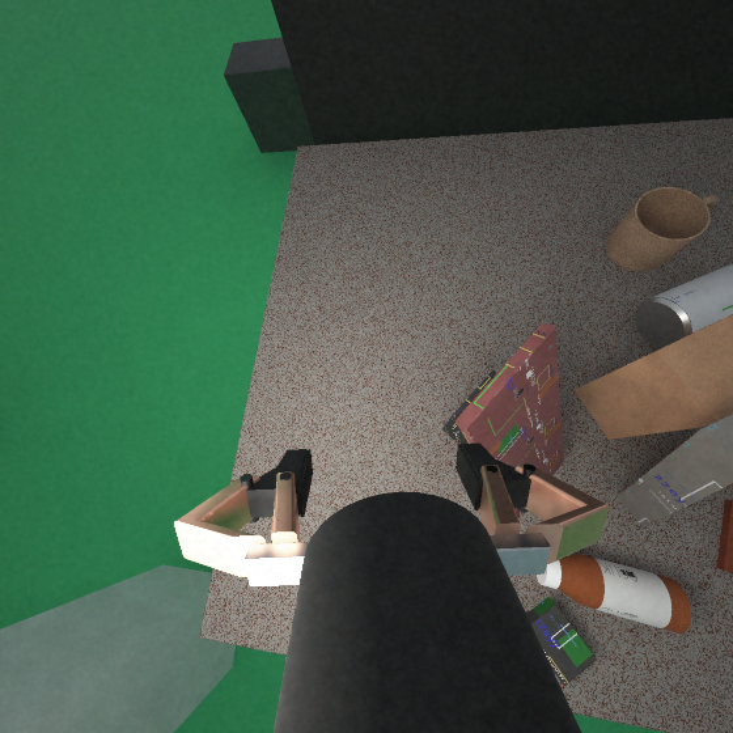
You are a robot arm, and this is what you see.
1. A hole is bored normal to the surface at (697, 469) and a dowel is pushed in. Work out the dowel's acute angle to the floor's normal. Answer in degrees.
90
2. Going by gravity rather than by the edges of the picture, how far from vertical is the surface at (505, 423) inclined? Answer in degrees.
28
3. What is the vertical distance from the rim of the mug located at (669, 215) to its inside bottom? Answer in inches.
2.3
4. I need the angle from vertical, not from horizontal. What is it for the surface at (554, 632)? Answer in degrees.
90
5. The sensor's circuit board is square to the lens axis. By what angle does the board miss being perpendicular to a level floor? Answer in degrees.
71
